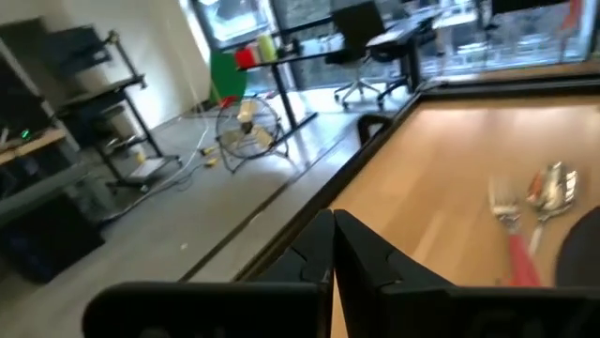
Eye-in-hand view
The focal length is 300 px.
**Estimate depth: the red-handled fork at pixel [511, 221].
Options: 0.09 meters | 0.14 meters | 0.34 meters | 0.22 meters**
0.34 meters

**what is distance of the spot at [184, 216] to the camera
Options: 4.97 meters | 1.12 meters | 2.36 meters | 10.45 meters**
2.36 meters

**Work out how far the spot at [372, 258] is from the camera's viewpoint.
Options: 0.15 meters | 0.07 meters | 0.67 meters | 0.31 meters**
0.07 meters

**Which has more distance from the camera: the spot at [357, 188] or the spot at [254, 204]?
Options: the spot at [357, 188] | the spot at [254, 204]**
the spot at [254, 204]

